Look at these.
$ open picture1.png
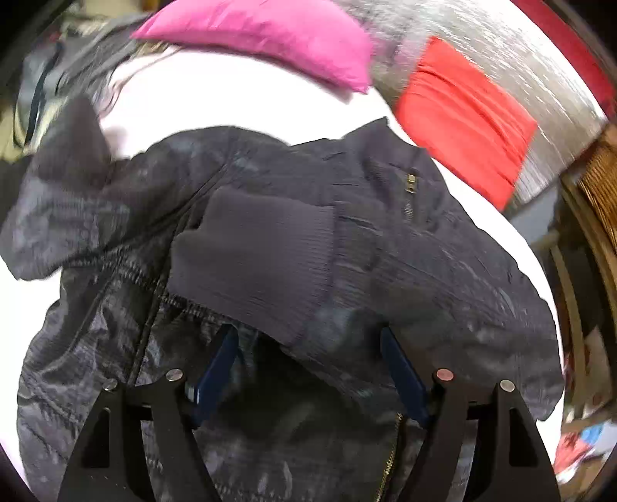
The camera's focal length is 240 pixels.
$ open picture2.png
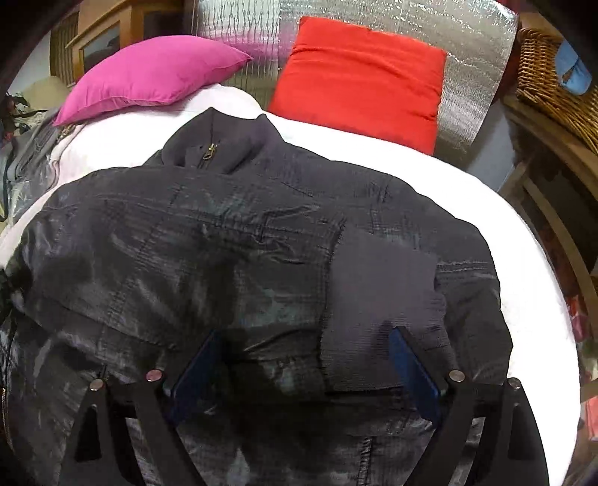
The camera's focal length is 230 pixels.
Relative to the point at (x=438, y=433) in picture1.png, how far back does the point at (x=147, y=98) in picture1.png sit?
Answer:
roughly 0.185 m
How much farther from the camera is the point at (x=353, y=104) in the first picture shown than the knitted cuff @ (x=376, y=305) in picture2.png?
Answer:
0.146 m
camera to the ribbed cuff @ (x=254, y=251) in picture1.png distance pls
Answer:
roughly 0.114 m
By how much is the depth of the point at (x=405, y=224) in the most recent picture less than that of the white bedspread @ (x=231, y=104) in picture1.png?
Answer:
0.064 m
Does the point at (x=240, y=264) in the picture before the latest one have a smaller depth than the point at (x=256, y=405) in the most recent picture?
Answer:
no
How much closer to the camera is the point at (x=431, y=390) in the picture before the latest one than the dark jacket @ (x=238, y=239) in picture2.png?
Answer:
0.061 m
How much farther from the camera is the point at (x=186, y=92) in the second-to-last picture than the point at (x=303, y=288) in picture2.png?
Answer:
0.120 m
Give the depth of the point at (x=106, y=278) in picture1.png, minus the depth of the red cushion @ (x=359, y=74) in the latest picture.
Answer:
-0.264 m
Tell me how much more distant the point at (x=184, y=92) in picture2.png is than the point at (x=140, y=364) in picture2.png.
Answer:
roughly 0.165 m
